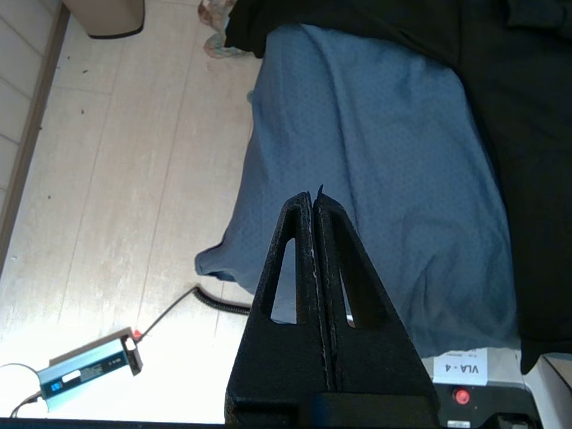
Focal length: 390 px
Is the gap between the camera and the small silver box at pixel (90, 369) smaller than 1700 millimeters? True or false? True.
camera to the spot at (26, 264) distance pls
(in millimeters) 1084 millimeters.
Depth estimate for the spot at (488, 110), please. (in millimeters) Roughly 451 millimeters from the viewpoint.
Tell me the distance from the camera to the spot at (183, 326). (in millimeters) I'd estimate 1036 millimeters.
